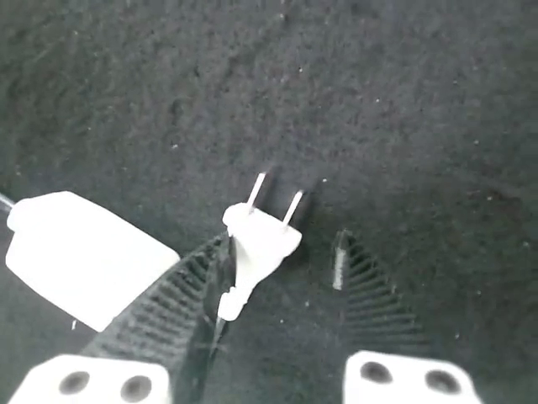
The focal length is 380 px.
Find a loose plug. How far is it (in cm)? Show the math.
Pixel: (260, 237)
Edge pixels: (223, 222), (276, 268)
Apparent size = √((276 - 223)² + (268 - 222)²) = 70 px
Actual size ≈ 2.3 cm
Depth = focal length · actual size / apparent size = 380 · 2.3 / 70 = 12.5 cm
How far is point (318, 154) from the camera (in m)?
0.117
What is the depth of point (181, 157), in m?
0.124
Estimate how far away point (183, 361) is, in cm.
8.1
